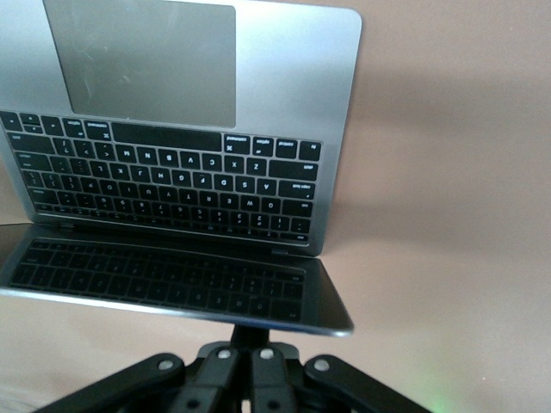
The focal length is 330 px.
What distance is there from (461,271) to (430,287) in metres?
0.034

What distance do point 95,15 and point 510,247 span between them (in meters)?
0.392

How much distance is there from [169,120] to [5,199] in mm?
206

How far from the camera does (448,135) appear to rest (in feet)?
0.851

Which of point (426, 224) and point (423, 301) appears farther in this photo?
point (423, 301)

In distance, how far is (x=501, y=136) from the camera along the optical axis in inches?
10.07

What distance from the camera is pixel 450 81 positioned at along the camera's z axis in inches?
9.41

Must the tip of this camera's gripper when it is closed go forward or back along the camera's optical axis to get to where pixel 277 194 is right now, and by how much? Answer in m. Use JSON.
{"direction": "forward", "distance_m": 0.129}

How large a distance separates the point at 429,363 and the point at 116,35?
468mm

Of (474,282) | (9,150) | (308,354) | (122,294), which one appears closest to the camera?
(122,294)

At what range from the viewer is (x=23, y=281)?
24.1cm

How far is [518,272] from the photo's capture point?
32.2 cm

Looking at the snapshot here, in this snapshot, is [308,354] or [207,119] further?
[308,354]

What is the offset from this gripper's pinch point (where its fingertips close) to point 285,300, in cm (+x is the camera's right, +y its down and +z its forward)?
(1.6, 0.8, 7.9)

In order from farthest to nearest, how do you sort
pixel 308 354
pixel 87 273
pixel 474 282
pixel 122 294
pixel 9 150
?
1. pixel 308 354
2. pixel 474 282
3. pixel 9 150
4. pixel 87 273
5. pixel 122 294

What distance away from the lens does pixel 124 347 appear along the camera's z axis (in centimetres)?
44.9

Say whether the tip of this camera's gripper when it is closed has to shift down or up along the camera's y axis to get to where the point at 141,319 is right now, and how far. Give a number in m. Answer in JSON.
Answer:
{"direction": "down", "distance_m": 0.080}

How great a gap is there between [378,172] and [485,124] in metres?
0.086

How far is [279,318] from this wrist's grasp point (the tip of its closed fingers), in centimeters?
6.0

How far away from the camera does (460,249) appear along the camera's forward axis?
12.36 inches

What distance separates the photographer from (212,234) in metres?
0.322

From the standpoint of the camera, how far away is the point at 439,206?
0.292 meters

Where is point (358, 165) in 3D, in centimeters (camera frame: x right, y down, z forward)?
(6.8, -3.5, 27.9)

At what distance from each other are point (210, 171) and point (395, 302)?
23.9 cm

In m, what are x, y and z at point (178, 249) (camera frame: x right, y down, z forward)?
(-0.091, 0.038, 0.308)

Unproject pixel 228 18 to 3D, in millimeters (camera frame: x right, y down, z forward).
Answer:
(-33, -128, 224)
